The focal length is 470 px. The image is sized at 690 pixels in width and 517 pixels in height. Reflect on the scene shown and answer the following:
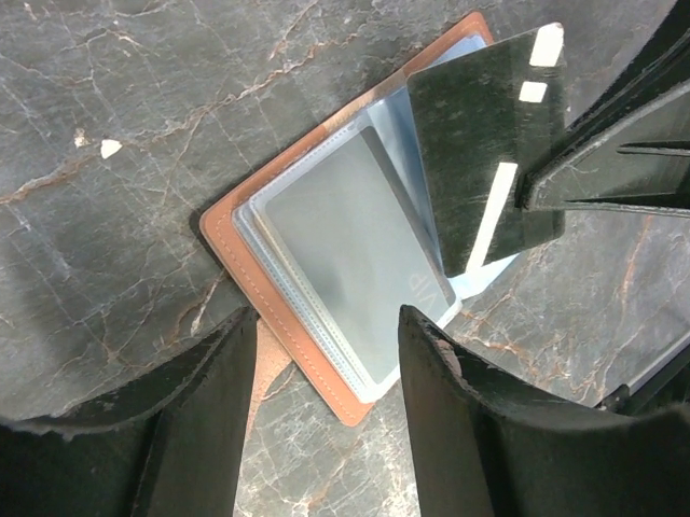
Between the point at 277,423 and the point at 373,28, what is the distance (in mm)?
155

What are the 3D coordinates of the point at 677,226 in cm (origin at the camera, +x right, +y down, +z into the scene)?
(25.3, -2.4, 35.9)

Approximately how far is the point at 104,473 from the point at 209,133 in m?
0.118

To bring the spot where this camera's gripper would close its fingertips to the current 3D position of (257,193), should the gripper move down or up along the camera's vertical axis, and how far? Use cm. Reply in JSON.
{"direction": "up", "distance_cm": 4.1}

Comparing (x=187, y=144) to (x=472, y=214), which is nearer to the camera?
(x=187, y=144)

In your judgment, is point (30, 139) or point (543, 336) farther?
point (543, 336)

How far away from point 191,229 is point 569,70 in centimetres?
22.4

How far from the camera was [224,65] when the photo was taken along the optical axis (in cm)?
14.8

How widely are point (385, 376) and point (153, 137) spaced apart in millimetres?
124

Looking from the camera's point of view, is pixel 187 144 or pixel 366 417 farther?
pixel 366 417

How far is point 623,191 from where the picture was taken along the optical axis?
0.181 m

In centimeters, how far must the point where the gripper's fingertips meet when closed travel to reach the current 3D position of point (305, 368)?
3.5

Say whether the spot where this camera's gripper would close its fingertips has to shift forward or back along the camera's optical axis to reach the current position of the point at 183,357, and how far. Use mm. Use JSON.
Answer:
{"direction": "back", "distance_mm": 49}

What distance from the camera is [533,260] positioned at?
0.255m

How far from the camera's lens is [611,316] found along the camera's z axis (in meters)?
0.313

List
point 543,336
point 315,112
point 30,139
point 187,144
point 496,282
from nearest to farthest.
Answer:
point 30,139 → point 187,144 → point 315,112 → point 496,282 → point 543,336

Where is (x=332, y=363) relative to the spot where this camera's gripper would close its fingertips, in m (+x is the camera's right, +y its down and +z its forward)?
(0.001, 0.021, 0.029)

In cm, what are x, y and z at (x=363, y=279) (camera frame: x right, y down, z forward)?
(0.7, 0.8, 17.5)

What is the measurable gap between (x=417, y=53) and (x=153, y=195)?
0.122 meters

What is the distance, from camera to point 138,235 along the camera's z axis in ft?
0.453

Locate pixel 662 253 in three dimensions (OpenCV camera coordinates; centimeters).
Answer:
(23.5, -0.4, 34.9)

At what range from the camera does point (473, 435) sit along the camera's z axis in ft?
0.231

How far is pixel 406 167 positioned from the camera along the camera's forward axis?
0.183 m

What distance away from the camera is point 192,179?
0.146 meters

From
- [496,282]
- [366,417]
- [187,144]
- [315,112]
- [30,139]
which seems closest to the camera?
[30,139]

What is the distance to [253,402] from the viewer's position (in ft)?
0.545

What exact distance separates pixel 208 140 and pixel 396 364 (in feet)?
0.371
